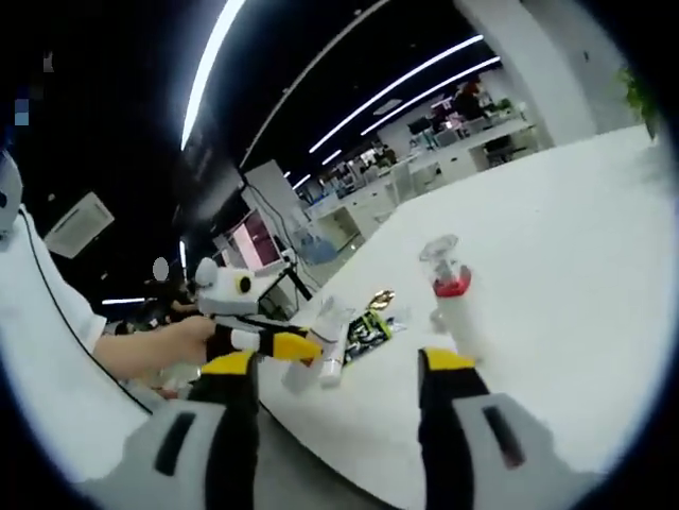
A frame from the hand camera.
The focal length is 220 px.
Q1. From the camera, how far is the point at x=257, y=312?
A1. 0.30 meters

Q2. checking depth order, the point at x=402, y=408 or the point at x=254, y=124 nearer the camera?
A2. the point at x=402, y=408

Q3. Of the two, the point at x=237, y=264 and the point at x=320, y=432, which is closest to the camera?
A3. the point at x=320, y=432

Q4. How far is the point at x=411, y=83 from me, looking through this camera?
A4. 4.23 meters

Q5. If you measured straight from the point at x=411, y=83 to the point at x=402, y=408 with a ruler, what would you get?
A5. 6.33 meters

